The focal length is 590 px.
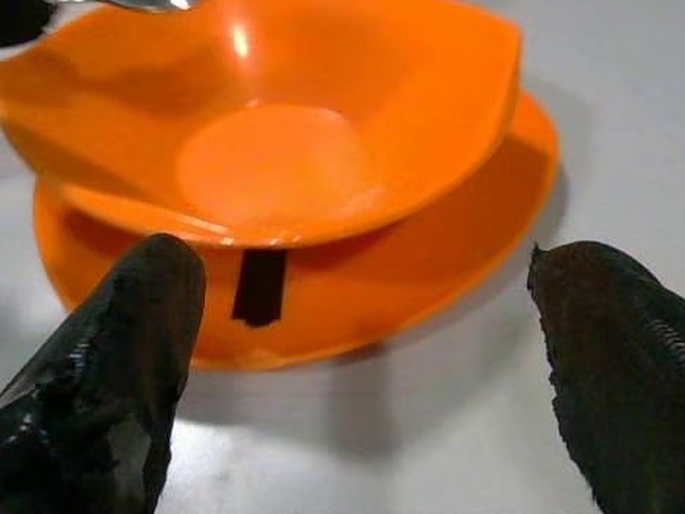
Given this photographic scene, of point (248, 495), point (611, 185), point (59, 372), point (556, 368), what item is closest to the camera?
point (59, 372)

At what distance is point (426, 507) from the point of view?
16.5 centimetres

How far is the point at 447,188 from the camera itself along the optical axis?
0.582 ft

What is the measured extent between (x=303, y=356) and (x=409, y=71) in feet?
0.44

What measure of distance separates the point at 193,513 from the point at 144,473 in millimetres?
103

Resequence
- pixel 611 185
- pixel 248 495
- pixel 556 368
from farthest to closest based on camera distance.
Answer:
1. pixel 611 185
2. pixel 248 495
3. pixel 556 368

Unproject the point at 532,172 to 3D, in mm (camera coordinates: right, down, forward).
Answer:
(78, -35, 244)

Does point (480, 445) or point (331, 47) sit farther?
point (331, 47)

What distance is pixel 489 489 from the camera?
0.551 ft

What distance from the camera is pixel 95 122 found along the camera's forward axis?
22.8 cm

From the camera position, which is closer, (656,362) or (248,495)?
(656,362)

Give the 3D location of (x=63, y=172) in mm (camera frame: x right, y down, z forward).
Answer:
(-91, -28, 189)

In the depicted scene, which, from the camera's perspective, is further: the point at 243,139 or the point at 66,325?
the point at 243,139

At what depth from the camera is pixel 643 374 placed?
2.82 inches

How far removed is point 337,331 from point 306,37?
14.7 centimetres

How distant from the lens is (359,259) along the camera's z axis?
0.716 feet

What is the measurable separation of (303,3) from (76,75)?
0.10 metres

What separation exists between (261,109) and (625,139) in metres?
0.17

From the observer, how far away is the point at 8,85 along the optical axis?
19.9cm

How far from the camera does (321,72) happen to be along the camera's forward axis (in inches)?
10.78

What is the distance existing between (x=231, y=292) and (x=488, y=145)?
0.327 ft

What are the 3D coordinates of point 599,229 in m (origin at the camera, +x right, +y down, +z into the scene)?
(0.100, -0.011, 0.233)

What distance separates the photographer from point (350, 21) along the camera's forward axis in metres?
0.26
